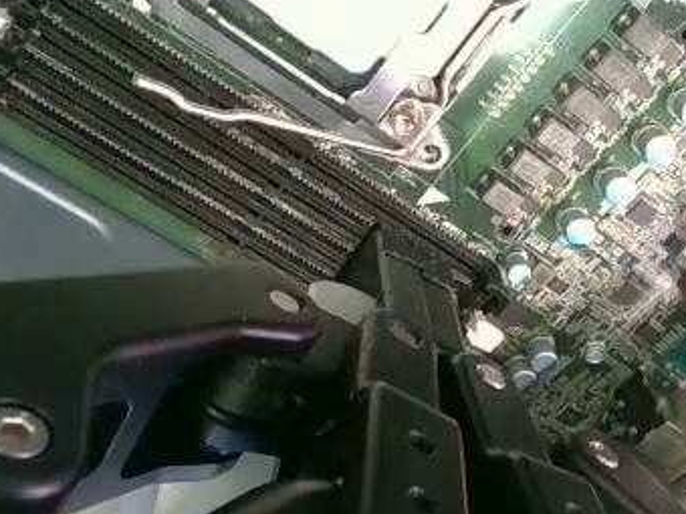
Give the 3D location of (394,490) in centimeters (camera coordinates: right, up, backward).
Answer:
(0.5, -2.5, -8.2)

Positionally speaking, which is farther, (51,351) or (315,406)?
(315,406)

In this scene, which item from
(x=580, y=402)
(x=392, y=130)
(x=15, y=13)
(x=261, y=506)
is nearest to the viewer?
(x=261, y=506)

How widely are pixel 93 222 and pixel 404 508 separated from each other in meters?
0.159

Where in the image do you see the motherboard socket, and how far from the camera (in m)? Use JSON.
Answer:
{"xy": [410, 99], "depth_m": 0.204}

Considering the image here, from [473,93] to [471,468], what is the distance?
0.124 m

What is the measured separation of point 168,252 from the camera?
0.226 metres

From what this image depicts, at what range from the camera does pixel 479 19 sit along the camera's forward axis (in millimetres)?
194

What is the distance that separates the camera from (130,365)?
0.090 meters

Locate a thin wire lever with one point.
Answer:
(273, 121)

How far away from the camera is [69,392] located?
0.079 meters

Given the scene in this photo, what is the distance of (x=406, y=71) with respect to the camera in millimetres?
199

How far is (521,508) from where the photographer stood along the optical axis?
0.095 m

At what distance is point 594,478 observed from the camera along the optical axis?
113 mm

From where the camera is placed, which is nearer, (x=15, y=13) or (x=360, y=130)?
(x=15, y=13)

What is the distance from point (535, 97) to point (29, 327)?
0.157m

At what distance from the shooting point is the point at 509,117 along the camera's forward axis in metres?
0.211

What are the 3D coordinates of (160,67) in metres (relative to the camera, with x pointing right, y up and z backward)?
(-0.045, 0.047, -0.202)

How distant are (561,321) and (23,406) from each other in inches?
7.63
